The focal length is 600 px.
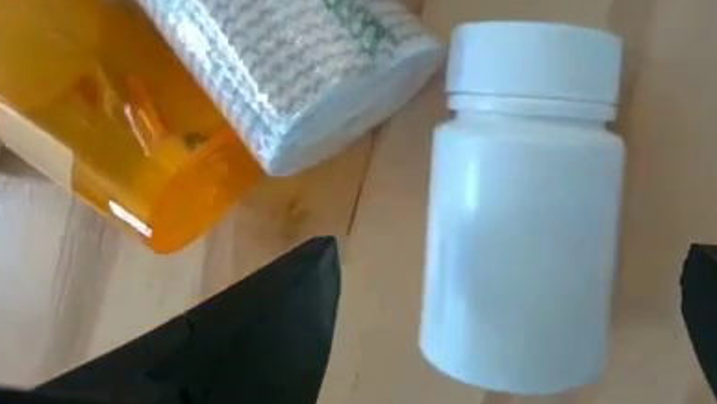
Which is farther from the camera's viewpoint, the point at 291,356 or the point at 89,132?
the point at 89,132

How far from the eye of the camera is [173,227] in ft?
0.48

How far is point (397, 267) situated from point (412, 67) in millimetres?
57

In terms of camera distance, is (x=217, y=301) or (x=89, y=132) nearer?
(x=217, y=301)

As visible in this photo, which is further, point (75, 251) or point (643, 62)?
point (75, 251)

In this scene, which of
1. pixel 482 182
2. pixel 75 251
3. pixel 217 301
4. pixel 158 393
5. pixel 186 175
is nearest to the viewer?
pixel 158 393

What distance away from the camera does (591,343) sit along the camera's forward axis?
11.7 centimetres

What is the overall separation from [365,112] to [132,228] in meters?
0.06

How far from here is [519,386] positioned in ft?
0.38

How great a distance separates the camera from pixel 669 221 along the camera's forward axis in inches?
5.26

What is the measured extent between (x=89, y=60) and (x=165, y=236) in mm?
44

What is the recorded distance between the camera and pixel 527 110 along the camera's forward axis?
0.358 feet

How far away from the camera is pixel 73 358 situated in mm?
200

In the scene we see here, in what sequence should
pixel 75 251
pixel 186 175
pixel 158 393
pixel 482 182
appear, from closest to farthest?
pixel 158 393, pixel 482 182, pixel 186 175, pixel 75 251

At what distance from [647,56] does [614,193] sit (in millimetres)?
39

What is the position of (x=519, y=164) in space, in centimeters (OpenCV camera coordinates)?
(3.0, -0.7, 11.0)

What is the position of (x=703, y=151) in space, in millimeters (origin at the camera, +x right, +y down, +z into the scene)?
(80, -12, 129)

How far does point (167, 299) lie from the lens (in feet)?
0.61

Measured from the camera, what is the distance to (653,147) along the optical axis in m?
0.13

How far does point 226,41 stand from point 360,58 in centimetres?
2.6

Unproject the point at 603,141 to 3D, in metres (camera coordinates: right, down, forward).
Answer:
(0.048, -0.012, 0.111)

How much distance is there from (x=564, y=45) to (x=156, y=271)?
133 millimetres

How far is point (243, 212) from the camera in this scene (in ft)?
0.57
